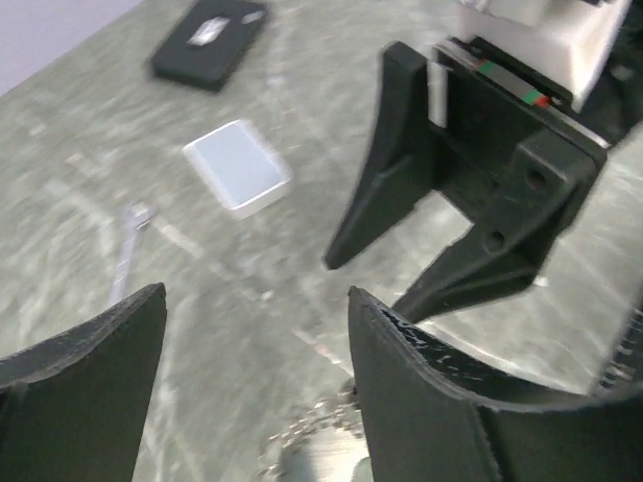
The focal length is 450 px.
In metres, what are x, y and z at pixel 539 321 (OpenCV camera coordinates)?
(0.184, 0.069, 0.404)

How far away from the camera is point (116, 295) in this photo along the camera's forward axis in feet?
1.32

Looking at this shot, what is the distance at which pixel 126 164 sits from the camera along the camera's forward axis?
1.581ft

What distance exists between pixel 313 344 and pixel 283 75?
0.34 metres

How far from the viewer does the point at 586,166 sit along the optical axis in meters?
0.16

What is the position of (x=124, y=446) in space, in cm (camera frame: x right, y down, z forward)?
(-4.8, 5.0, 10.4)

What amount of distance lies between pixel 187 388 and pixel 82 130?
337mm

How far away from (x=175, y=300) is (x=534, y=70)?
1.100 ft

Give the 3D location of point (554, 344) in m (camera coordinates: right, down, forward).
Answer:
(0.193, 0.087, 0.395)

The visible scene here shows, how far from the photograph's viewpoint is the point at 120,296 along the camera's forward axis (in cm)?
40.3

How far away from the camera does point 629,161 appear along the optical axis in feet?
1.62

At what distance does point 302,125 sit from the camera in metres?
0.51

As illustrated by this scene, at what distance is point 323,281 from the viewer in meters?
0.42

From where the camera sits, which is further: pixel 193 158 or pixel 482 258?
pixel 193 158

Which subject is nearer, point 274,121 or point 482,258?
point 482,258

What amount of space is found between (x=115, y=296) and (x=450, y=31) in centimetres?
51.9

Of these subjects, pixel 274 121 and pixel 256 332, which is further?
pixel 274 121

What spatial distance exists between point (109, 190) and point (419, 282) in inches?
14.85

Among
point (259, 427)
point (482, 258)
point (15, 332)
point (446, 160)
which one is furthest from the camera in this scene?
point (15, 332)

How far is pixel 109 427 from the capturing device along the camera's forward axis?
9.4 cm

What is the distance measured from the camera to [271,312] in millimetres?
401

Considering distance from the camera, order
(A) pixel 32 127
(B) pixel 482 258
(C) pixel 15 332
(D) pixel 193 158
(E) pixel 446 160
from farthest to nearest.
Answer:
(A) pixel 32 127
(D) pixel 193 158
(C) pixel 15 332
(E) pixel 446 160
(B) pixel 482 258

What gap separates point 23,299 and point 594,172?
45.0 centimetres
